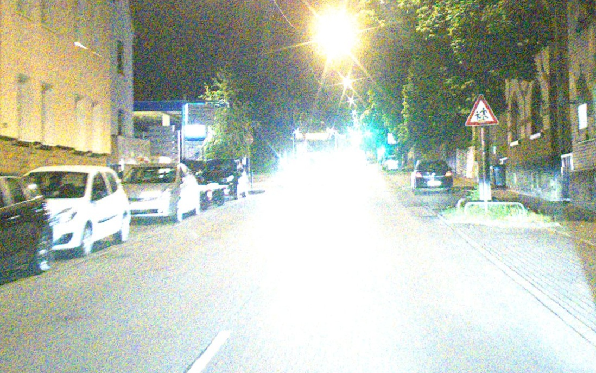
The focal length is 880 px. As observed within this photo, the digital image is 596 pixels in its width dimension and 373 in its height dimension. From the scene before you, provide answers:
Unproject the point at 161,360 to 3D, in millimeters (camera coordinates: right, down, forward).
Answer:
(-1083, 1323, 7210)

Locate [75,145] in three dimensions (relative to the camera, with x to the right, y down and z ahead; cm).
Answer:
(-659, -116, 2697)

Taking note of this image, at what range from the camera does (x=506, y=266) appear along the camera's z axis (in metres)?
12.5

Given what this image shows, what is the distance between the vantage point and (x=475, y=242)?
1615 centimetres

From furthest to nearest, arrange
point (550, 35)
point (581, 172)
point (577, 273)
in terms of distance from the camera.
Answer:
point (581, 172)
point (550, 35)
point (577, 273)

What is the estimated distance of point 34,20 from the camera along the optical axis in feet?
78.2

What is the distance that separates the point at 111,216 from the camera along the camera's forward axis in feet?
54.4

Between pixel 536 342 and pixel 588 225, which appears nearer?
pixel 536 342

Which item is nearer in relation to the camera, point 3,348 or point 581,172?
point 3,348

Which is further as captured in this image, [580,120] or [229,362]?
[580,120]

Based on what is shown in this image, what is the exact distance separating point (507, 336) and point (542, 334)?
31 centimetres

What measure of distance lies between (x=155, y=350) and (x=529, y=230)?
12.0 meters

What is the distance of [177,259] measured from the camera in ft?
48.3

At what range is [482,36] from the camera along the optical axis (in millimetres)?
19687

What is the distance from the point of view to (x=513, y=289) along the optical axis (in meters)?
10.4

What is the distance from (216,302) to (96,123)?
20847mm

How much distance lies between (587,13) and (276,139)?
4640 centimetres

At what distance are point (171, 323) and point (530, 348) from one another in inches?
142

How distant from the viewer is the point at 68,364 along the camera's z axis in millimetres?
7232

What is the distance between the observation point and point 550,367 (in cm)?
649

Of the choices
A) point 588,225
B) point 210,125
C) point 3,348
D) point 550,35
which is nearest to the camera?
point 3,348

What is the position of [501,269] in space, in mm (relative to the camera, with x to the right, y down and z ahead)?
(2860, 1121, 12147)

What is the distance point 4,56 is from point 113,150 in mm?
12628
